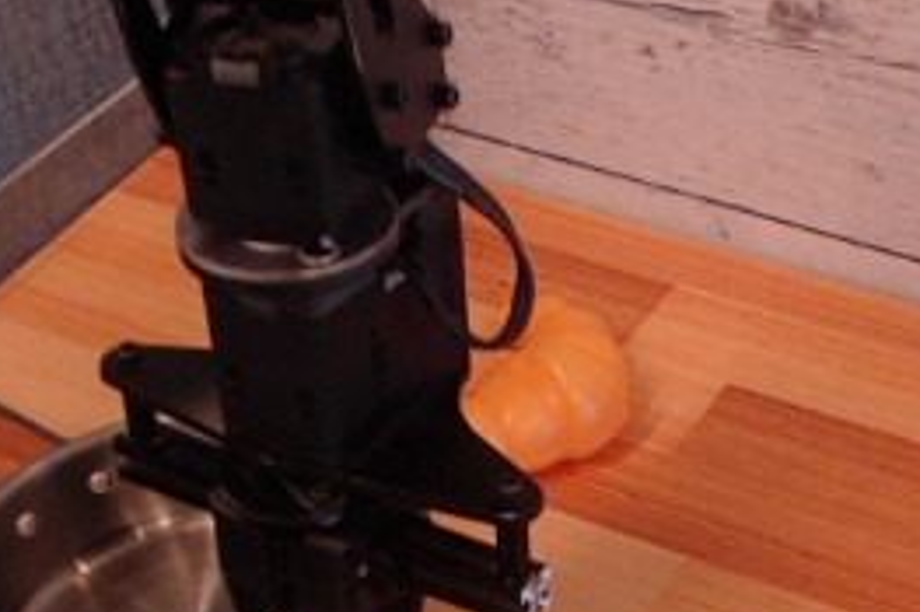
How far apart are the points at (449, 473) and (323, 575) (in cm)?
3.6
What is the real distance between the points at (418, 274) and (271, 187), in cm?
4.2
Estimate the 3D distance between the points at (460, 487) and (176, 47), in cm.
9.2
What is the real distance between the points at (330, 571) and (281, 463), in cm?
2.4
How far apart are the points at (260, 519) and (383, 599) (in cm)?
2.9
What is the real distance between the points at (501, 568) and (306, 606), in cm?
6.0
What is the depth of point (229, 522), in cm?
42.1
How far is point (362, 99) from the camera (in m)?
0.359
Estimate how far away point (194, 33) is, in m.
0.364
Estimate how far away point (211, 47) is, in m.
0.360
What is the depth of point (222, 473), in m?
0.423
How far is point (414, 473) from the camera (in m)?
0.399
